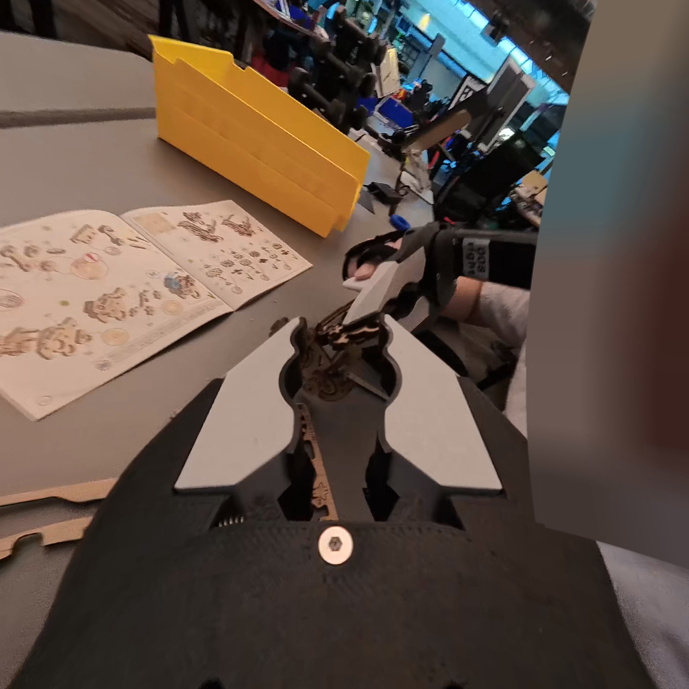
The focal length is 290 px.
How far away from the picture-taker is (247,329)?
0.880ft

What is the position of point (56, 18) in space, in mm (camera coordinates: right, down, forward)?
(-2055, -2324, 2060)

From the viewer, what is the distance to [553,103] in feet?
15.806

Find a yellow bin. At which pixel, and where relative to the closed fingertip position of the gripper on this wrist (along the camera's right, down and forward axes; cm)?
(261, 149), offset (-11.0, -24.3, 22.9)

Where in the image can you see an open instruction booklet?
(130, 283)

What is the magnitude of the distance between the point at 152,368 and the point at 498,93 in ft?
5.924

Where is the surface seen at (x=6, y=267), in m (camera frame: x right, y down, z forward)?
(-0.227, -0.051, 0.194)

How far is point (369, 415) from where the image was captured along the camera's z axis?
0.277 m

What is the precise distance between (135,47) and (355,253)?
3.756 metres

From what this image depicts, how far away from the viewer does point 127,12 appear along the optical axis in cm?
296.7

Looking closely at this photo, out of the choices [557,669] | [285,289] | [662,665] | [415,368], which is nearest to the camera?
[557,669]

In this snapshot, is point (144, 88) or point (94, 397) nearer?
point (94, 397)

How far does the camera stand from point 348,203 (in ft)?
1.344

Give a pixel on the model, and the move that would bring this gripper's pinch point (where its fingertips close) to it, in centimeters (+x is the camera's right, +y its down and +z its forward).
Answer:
(343, 335), offset (0.0, 0.8, 4.3)

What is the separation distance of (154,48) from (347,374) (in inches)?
17.27

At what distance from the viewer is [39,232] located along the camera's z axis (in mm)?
216

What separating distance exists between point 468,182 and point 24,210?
2.247 metres

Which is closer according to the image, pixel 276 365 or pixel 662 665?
pixel 276 365

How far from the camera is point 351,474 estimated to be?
22.9 centimetres

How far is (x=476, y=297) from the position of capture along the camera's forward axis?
1.457 feet
